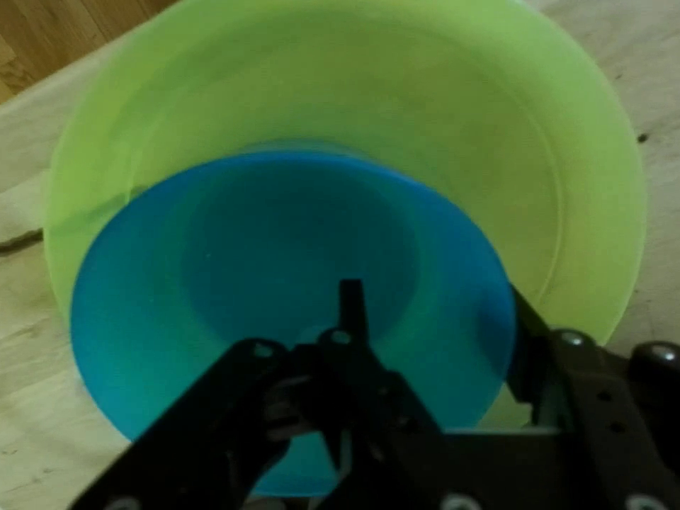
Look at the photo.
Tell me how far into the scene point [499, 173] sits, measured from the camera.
It's roughly 6.7 in from the lens.
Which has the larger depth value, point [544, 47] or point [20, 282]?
The farther one is point [20, 282].
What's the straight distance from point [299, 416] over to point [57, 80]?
The distance is about 4.7 in.
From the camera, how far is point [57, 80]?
Roughly 6.0 in.
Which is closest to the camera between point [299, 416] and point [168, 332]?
That would be point [299, 416].
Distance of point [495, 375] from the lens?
Estimated at 6.1 in.
